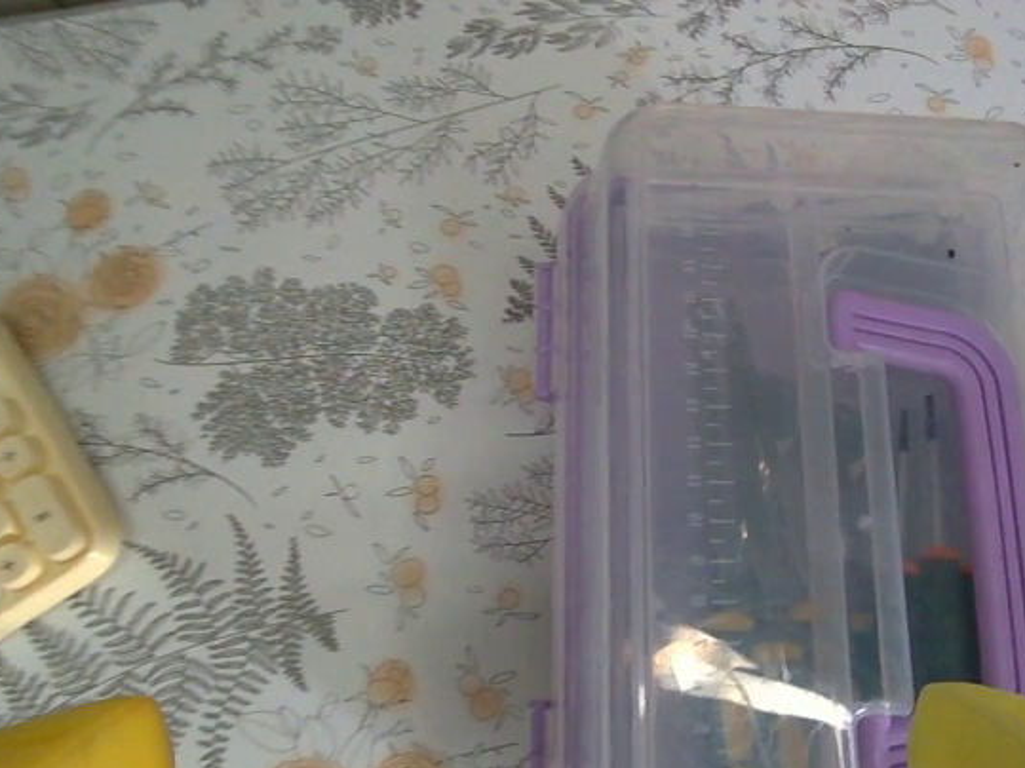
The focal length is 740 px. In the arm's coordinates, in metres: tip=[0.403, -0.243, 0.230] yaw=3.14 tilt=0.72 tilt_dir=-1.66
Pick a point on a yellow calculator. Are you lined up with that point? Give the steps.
Yellow calculator: at (14, 518)
Going straight down, the gripper lands at: (498, 680)
Error right in the picture ≈ -0.186 m
Error up in the picture ≈ 0.062 m
Picture right, in the arm's axes = (cos(yaw), sin(yaw)) = (cos(3.14), sin(3.14)) = (-1.000, 0.002)
Picture up, in the arm's axes = (-sin(yaw), cos(yaw)) = (-0.002, -1.000)
Move = error right × picture right + error up × picture up = -0.186 × (-1.000, 0.002) + 0.062 × (-0.002, -1.000) = (0.186, -0.062) m
New position = tip + move = (0.403, -0.243) + (0.186, -0.062) = (0.589, -0.305) m
Distance to move = √(0.186² + (-0.062)²) = 0.196 m
Lined up (within 0.02 m)? 0.196 ≥ 0.02, so no
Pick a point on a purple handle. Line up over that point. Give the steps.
Purple handle: at (927, 341)
Going straight down, the gripper lands at: (498, 680)
Error right in the picture ≈ 0.116 m
Error up in the picture ≈ 0.092 m
Picture right, in the arm's axes = (cos(yaw), sin(yaw)) = (cos(3.14), sin(3.14)) = (-1.000, 0.002)
Picture up, in the arm's axes = (-sin(yaw), cos(yaw)) = (-0.002, -1.000)
Move = error right × picture right + error up × picture up = 0.116 × (-1.000, 0.002) + 0.092 × (-0.002, -1.000) = (-0.116, -0.092) m
New position = tip + move = (0.403, -0.243) + (-0.116, -0.092) = (0.287, -0.335) m
Distance to move = √((-0.116)² + (-0.092)²) = 0.148 m
Lined up already (within 0.02 m)? 0.148 ≥ 0.02, so no
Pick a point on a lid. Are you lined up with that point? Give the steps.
Lid: at (902, 422)
Going straight down, the gripper lands at: (498, 680)
Error right in the picture ≈ 0.106 m
Error up in the picture ≈ 0.068 m
Picture right, in the arm's axes = (cos(yaw), sin(yaw)) = (cos(3.14), sin(3.14)) = (-1.000, 0.002)
Picture up, in the arm's axes = (-sin(yaw), cos(yaw)) = (-0.002, -1.000)
Move = error right × picture right + error up × picture up = 0.106 × (-1.000, 0.002) + 0.068 × (-0.002, -1.000) = (-0.106, -0.068) m
New position = tip + move = (0.403, -0.243) + (-0.106, -0.068) = (0.297, -0.311) m
Distance to move = √((-0.106)² + (-0.068)²) = 0.126 m
Lined up (within 0.02 m)? 0.126 ≥ 0.02, so no
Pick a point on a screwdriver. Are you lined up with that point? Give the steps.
Screwdriver: at (940, 590)
Going straight down, the gripper lands at: (498, 680)
Error right in the picture ≈ 0.112 m
Error up in the picture ≈ 0.024 m
Picture right, in the arm's axes = (cos(yaw), sin(yaw)) = (cos(3.14), sin(3.14)) = (-1.000, 0.002)
Picture up, in the arm's axes = (-sin(yaw), cos(yaw)) = (-0.002, -1.000)
Move = error right × picture right + error up × picture up = 0.112 × (-1.000, 0.002) + 0.024 × (-0.002, -1.000) = (-0.112, -0.024) m
New position = tip + move = (0.403, -0.243) + (-0.112, -0.024) = (0.291, -0.267) m
Distance to move = √((-0.112)² + (-0.024)²) = 0.115 m
Lined up (within 0.02 m)? 0.115 ≥ 0.02, so no
